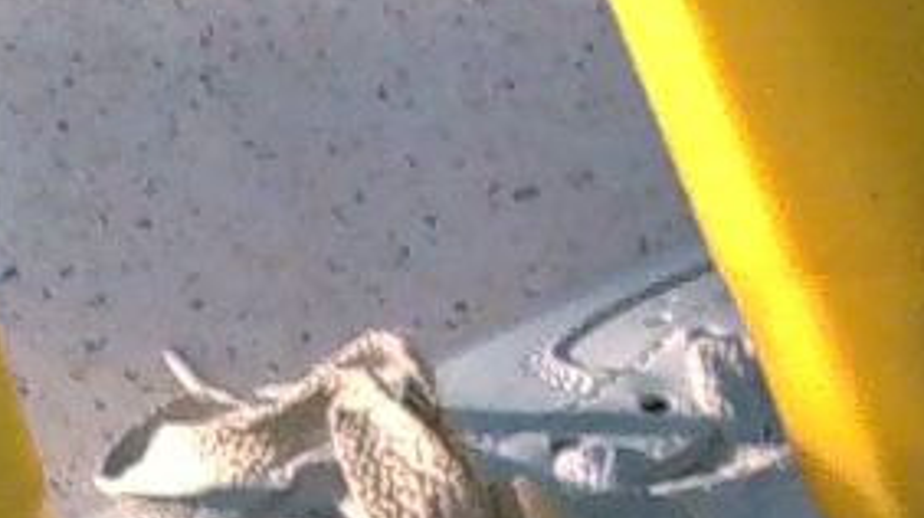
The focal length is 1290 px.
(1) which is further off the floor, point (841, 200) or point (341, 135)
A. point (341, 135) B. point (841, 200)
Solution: B
